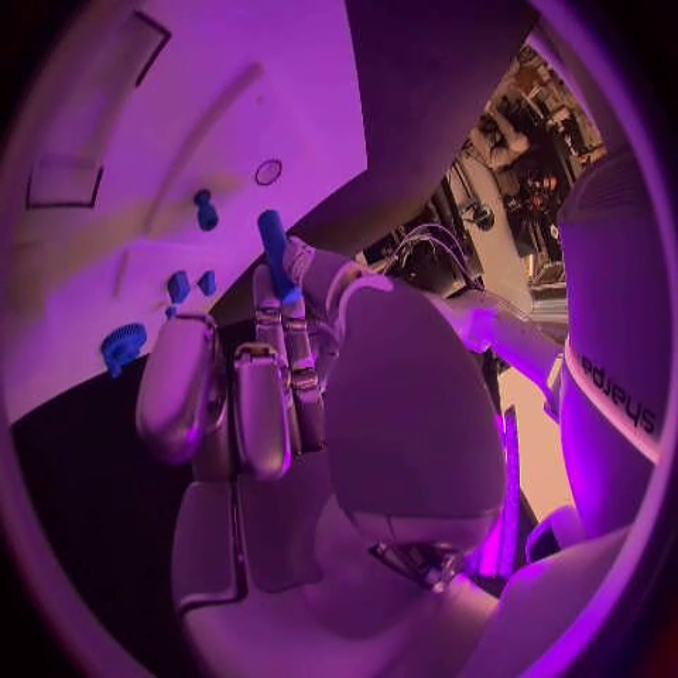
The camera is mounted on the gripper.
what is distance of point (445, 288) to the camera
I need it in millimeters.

Roughly 1257 mm

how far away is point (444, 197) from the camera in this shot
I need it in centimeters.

Roughly 47.2 cm

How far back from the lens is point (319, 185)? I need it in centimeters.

Roughly 18.0 cm

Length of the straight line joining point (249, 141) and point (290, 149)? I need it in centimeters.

Roughly 3.6 cm

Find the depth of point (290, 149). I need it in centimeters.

Roughly 11.2 cm

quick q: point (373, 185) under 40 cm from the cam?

Yes

